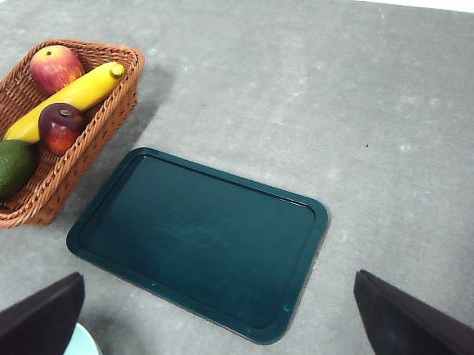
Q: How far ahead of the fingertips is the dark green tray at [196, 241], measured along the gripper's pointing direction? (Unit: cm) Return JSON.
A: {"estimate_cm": 25.4}
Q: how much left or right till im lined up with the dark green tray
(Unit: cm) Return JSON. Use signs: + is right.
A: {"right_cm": -2.5}
